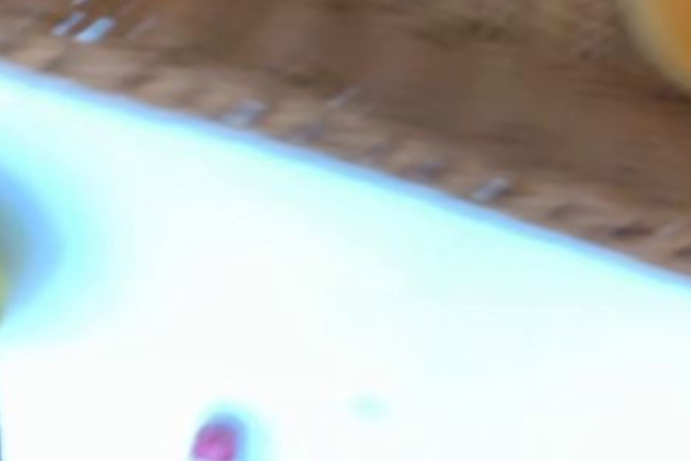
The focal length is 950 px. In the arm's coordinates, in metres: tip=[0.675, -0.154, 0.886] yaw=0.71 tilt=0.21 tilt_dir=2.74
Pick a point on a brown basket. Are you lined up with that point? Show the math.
Brown basket: pixel (394, 3)
Where the gripper would land: (365, 136)
Error right in the picture ≈ 0.006 m
Error up in the picture ≈ 0.037 m
Picture right, in the arm's axes = (cos(yaw), sin(yaw)) = (cos(0.71), sin(0.71)) = (0.758, 0.652)
Picture up, in the arm's axes = (-sin(yaw), cos(yaw)) = (-0.652, 0.758)
Move = error right * picture right + error up * picture up = 0.006 * (0.758, 0.652) + 0.037 * (-0.652, 0.758) = (-0.020, 0.032) m
Target = tip + move = (0.675, -0.154) + (-0.020, 0.032) = (0.655, -0.122) m
Length of the move = sqrt((-0.020)^2 + 0.032^2) = 0.038 m
Lined up (within 0.02 m)? 0.038 >= 0.02, so no
